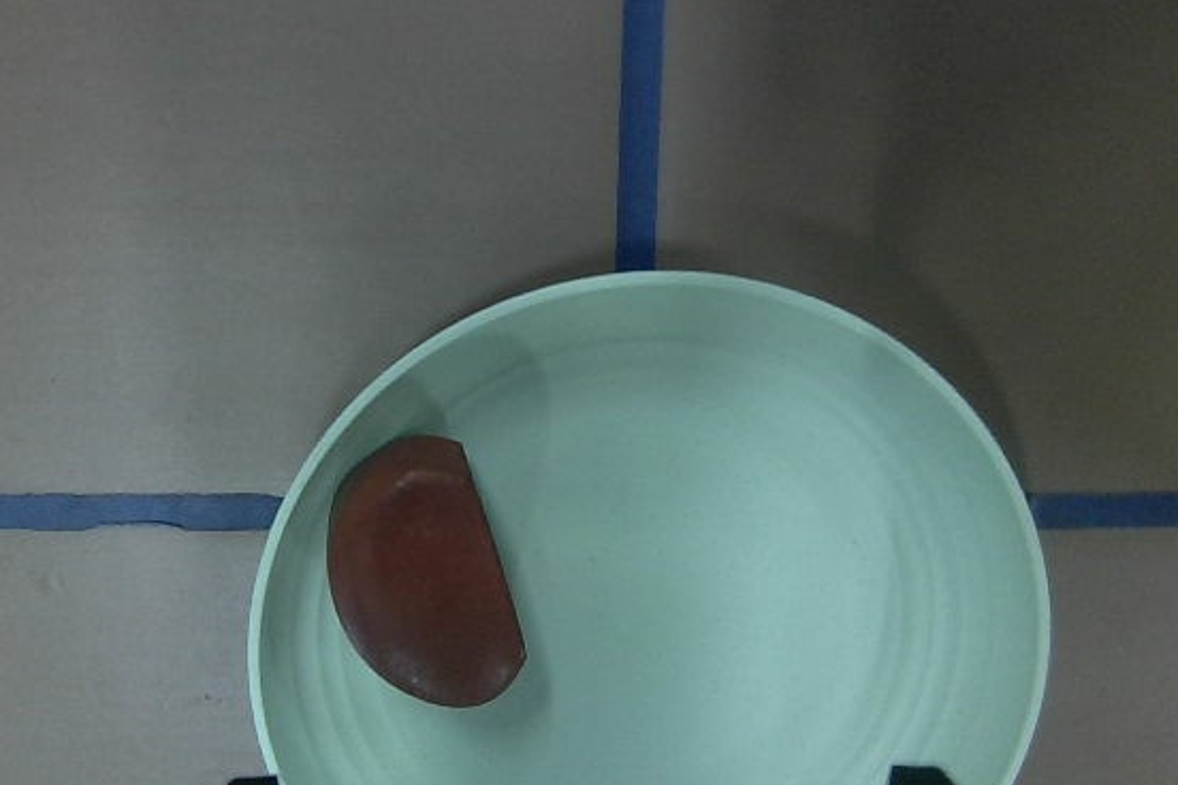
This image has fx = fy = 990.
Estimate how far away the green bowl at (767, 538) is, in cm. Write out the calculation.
Real span ≈ 19.4 cm
Opposite edges: (252, 612), (1046, 612)
Apparent span = 1046 − 252 = 794 px
Depth = focal length × real span / apparent span = 990 × 19.4 / 794 = 24.2 cm
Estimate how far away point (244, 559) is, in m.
0.265
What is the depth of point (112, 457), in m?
0.257
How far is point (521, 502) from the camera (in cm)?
25.6
